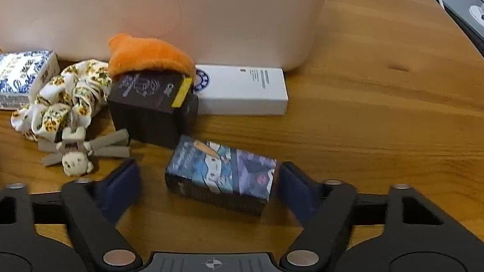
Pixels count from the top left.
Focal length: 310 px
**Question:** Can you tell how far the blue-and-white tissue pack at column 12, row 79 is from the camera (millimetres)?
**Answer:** 176mm from the camera.

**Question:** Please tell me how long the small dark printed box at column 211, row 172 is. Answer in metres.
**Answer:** close to 0.05m

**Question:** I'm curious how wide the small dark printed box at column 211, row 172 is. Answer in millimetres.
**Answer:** Approximately 27mm.

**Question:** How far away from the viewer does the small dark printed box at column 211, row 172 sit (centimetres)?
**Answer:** I'd say 13cm.

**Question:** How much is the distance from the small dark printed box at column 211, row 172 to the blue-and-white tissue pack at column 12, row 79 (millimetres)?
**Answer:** Close to 147mm.

